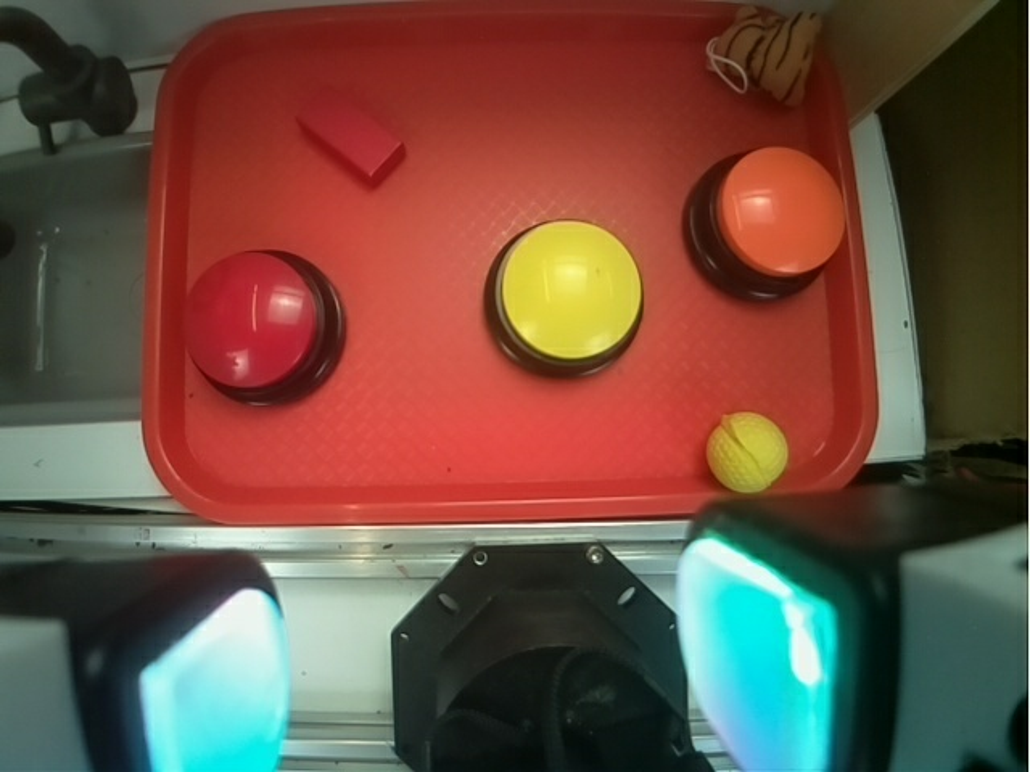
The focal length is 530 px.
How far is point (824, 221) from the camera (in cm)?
27.4
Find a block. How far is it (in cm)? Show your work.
Location: (351, 135)
Edges: (332, 157), (369, 114)
Span in the image = sqrt((369 - 332)**2 + (157 - 114)**2) = 57 px
Actual span ~ 3.2 cm
Depth = focal length * actual span / span in the image = 530 * 3.2 / 57 = 29.8 cm
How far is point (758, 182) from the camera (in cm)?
27.4
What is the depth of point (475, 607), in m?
0.271
